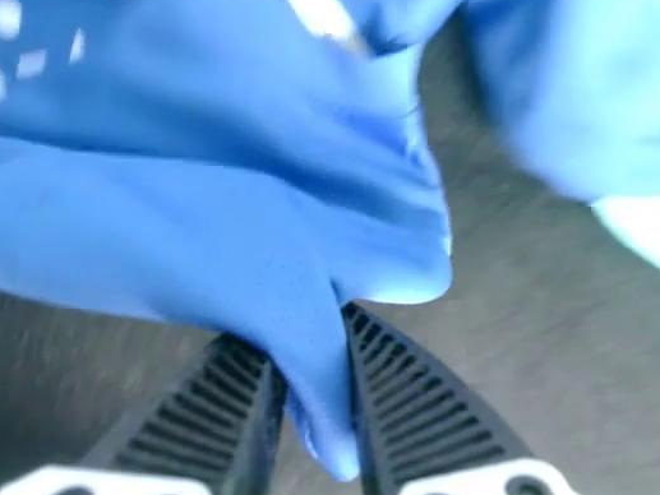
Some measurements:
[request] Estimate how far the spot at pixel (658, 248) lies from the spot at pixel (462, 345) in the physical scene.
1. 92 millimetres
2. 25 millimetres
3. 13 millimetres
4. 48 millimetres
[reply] 1
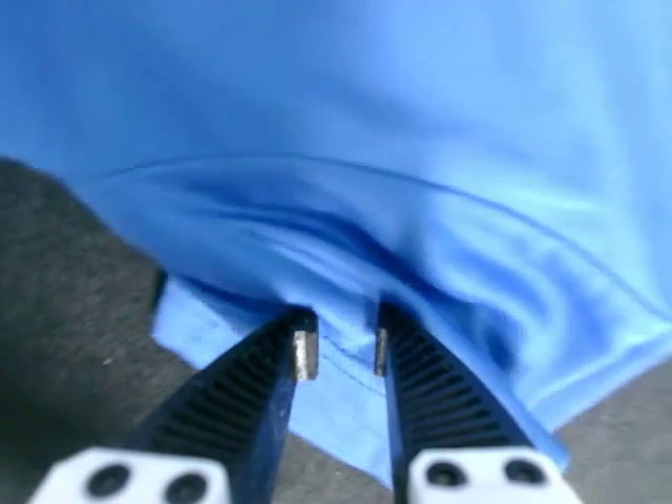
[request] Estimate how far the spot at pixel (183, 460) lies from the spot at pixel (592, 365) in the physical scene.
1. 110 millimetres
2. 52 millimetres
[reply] 1
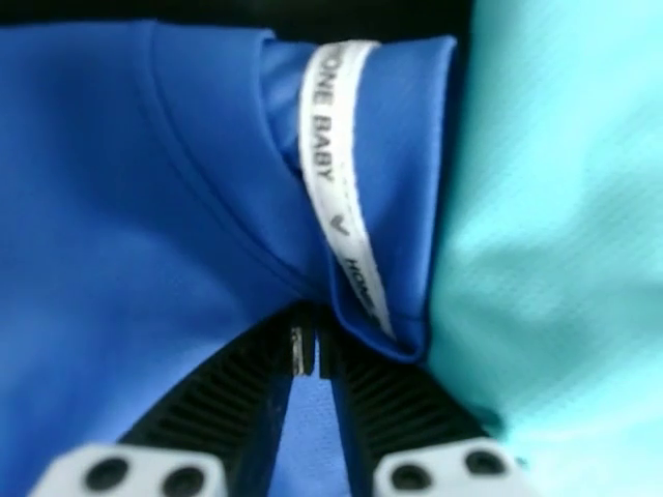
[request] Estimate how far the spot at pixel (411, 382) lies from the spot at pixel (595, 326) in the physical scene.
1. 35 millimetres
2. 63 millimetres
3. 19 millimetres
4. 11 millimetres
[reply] 1
